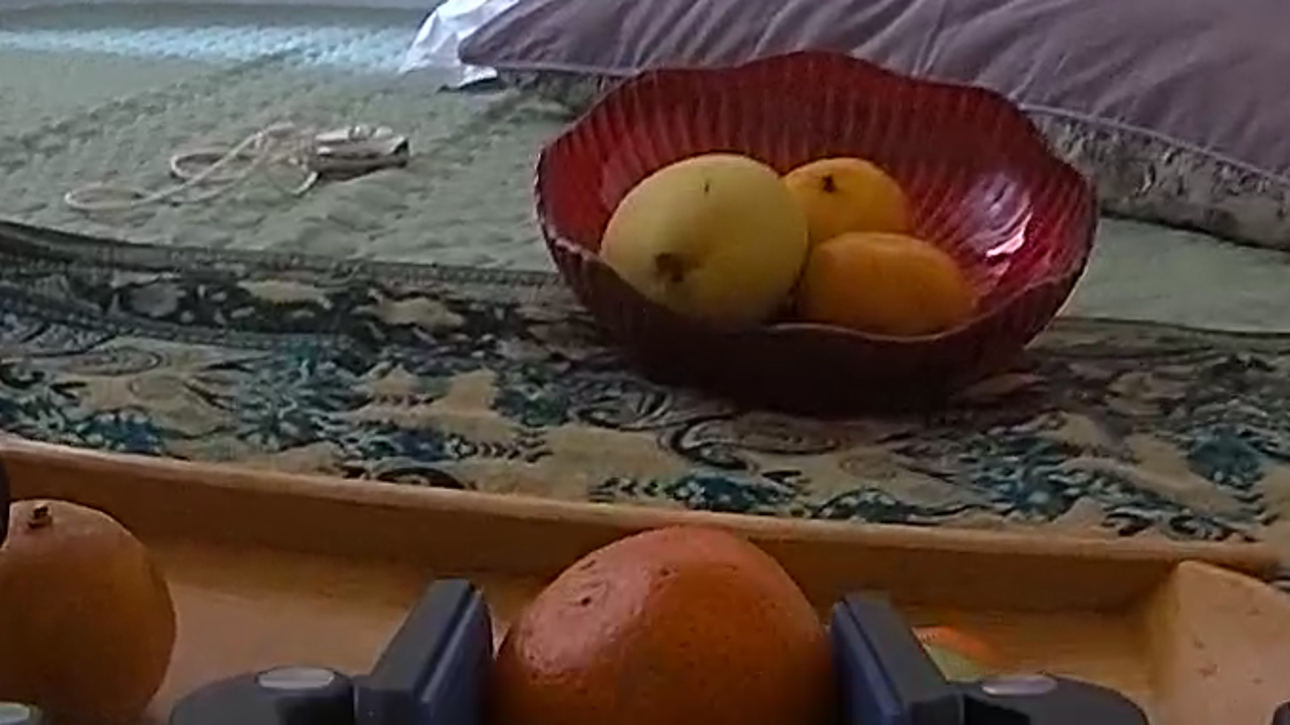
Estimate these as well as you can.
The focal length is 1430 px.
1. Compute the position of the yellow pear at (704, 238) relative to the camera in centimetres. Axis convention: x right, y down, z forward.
[1.5, -1.1, 48.9]
